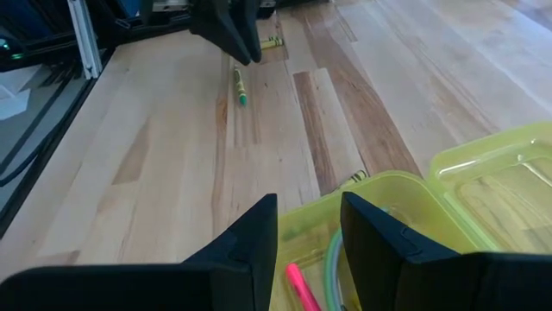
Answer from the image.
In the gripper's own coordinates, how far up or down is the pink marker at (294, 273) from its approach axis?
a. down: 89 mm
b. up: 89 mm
a
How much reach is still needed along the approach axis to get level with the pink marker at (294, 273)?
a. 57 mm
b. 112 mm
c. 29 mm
a
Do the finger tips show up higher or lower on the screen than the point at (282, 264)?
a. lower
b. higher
b
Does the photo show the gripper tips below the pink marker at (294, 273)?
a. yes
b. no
b
